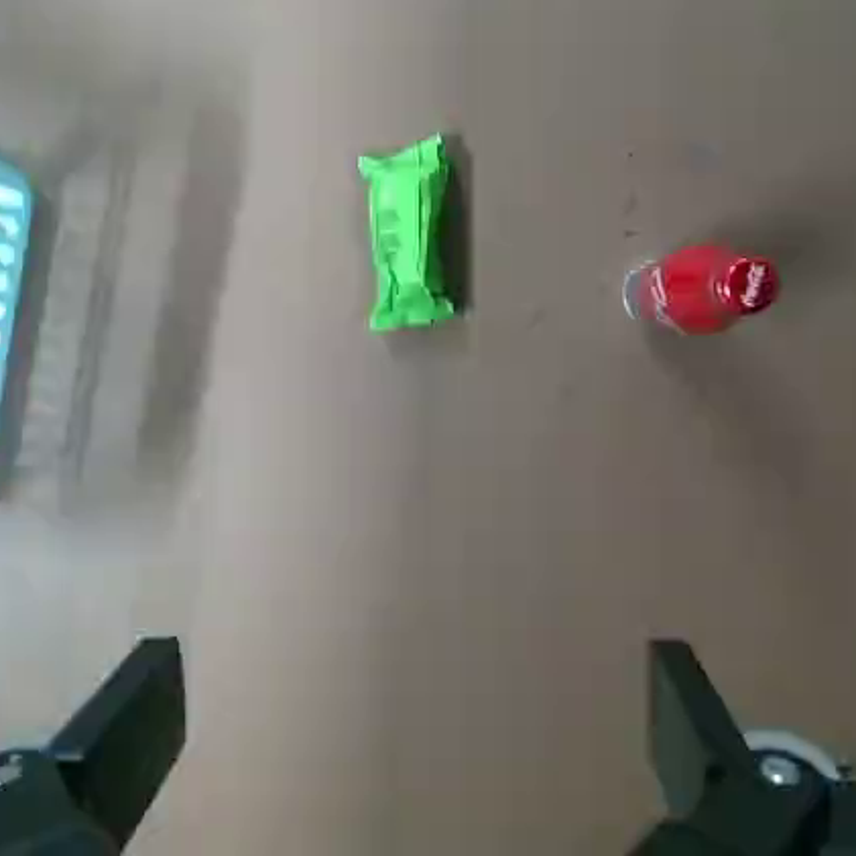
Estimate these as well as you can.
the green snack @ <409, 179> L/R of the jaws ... left
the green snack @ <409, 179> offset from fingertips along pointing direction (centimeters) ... 38
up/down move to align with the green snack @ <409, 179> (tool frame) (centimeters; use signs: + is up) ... 14
